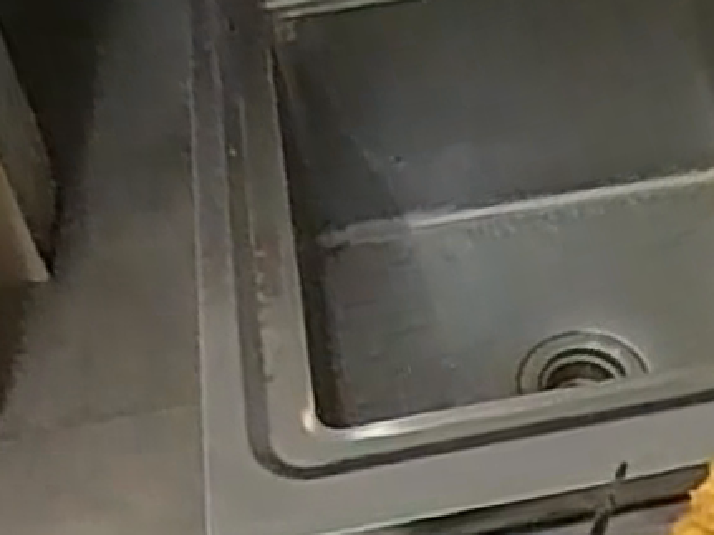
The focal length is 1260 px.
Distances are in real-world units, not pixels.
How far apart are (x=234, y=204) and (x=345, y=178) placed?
35.9 cm

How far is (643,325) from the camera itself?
1.26 meters

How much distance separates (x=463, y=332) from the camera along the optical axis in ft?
4.21

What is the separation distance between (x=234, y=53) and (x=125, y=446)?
792mm

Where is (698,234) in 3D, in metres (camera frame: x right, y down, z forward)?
(0.356, -0.035, 1.287)

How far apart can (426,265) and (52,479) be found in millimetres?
732

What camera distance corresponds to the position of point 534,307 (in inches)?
50.16

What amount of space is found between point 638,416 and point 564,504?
7.3cm

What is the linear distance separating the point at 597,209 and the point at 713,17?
0.742ft

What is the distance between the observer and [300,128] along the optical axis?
1205 millimetres

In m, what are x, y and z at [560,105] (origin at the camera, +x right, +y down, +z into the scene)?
(0.208, -0.165, 1.258)

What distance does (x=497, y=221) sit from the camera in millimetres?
1275

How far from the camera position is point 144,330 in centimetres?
194.6

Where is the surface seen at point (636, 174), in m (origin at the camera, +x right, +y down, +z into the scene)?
(0.294, -0.097, 1.295)

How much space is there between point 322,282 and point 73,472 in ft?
2.10

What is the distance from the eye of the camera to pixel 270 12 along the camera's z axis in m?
1.12

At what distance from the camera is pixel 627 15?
1.21 m

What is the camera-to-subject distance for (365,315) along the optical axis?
1.28 m
